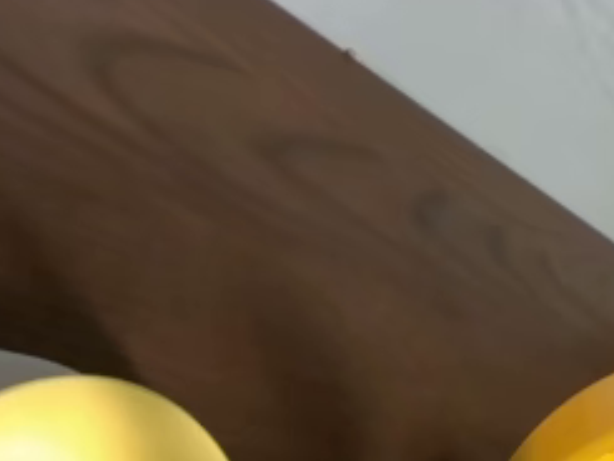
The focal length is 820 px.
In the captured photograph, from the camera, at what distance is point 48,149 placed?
1.228 feet

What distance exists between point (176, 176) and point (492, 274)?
0.282 m

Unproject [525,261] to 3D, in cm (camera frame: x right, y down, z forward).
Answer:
(17.9, 2.6, 65.2)

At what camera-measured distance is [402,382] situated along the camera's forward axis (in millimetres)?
490

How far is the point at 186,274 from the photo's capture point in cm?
40.4

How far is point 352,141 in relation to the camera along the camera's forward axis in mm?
533

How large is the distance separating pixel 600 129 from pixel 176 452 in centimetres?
47.6

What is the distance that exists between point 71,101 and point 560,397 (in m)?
0.425

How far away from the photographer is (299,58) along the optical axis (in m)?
0.521

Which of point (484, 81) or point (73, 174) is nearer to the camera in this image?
point (73, 174)

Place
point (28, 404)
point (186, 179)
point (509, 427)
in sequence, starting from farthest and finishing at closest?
1. point (509, 427)
2. point (186, 179)
3. point (28, 404)

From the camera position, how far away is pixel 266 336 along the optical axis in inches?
16.76

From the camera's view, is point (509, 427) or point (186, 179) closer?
point (186, 179)

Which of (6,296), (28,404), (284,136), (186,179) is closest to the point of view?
(28,404)

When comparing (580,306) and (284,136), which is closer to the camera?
(284,136)

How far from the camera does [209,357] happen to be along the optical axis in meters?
0.397

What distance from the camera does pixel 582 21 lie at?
0.523m

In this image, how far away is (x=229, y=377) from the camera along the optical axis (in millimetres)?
401

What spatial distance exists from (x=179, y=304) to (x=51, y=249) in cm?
6.3

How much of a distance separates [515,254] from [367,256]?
19.1 cm

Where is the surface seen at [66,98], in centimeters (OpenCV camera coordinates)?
(-10.3, -5.8, 39.0)

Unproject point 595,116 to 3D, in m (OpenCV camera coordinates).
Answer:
(0.226, -0.091, 0.614)

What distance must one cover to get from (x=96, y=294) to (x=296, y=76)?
207mm
